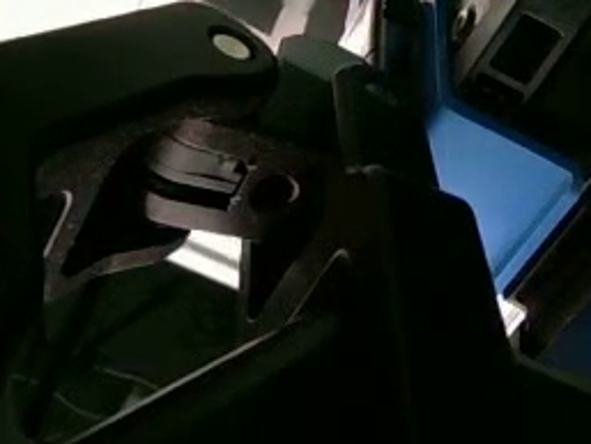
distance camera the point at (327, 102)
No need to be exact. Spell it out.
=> twelve centimetres
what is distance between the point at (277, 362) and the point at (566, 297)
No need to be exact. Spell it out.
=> six centimetres
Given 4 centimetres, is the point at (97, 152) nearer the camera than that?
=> no
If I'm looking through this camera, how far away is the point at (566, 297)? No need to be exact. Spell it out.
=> thirteen centimetres
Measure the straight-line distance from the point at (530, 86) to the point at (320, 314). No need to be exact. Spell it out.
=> five centimetres
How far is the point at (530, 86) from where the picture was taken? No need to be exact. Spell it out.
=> thirteen centimetres
